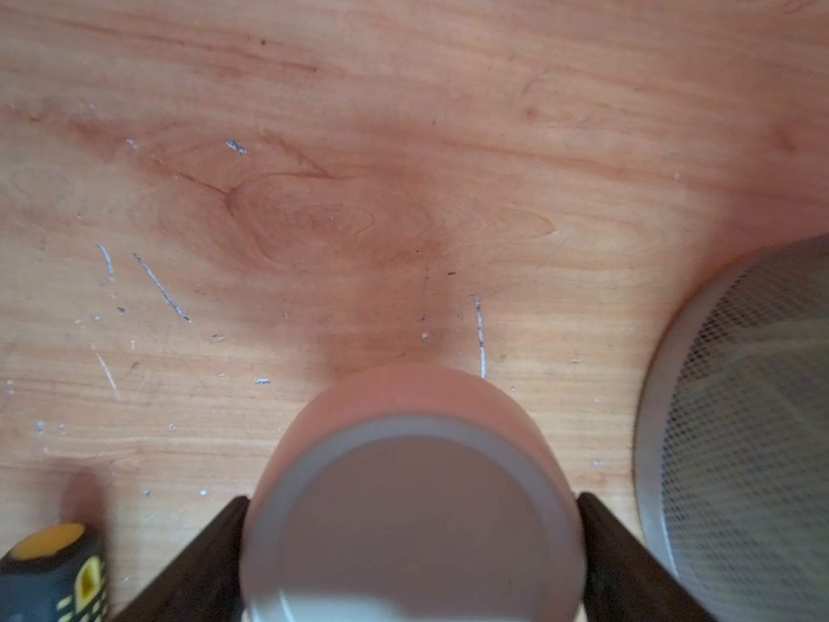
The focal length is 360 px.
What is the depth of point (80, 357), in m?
0.146
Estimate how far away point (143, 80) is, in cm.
15.1
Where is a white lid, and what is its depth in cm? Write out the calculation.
Pixel: (413, 537)
Edge pixels: (251, 528), (576, 528)
Apparent size = 576 - 251 = 325 px
Physical size ≈ 7.0 cm
Depth = focal length · physical size / apparent size = 360 · 7.0 / 325 = 7.8 cm
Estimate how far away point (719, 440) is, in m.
0.140
